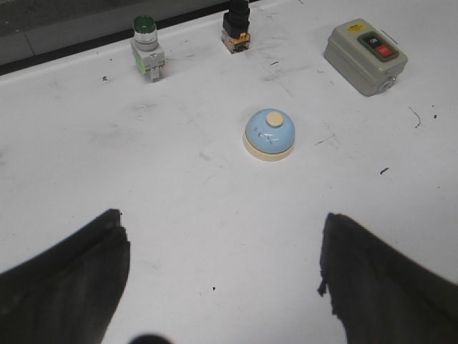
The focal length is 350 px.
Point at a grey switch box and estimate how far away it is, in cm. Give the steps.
Position in the image: (358, 50)
Edge pixels: (333, 29), (394, 83)
Span in the image = sqrt((394 - 333)^2 + (83 - 29)^2) = 81 px
True span: about 11.1 cm
Depth = focal length * true span / span in the image = 350 * 11.1 / 81 = 48.0 cm
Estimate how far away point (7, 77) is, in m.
0.446
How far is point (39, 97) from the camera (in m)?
0.434
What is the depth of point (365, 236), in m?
0.093
